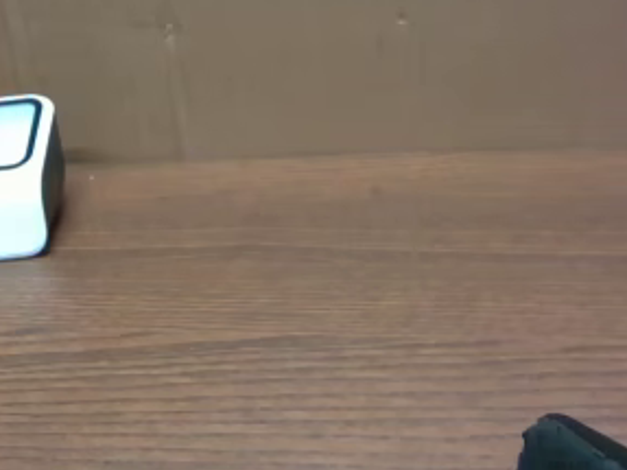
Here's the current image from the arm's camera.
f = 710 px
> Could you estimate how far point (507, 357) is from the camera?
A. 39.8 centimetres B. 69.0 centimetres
A. 39.8 centimetres
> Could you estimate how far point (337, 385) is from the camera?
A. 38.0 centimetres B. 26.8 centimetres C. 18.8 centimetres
A. 38.0 centimetres
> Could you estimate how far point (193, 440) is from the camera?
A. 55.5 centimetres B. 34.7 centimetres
B. 34.7 centimetres
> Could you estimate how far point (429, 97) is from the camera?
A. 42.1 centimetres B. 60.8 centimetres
B. 60.8 centimetres
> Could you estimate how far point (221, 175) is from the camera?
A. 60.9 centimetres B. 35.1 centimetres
A. 60.9 centimetres
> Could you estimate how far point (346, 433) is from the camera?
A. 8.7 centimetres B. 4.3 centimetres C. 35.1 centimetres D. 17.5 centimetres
C. 35.1 centimetres
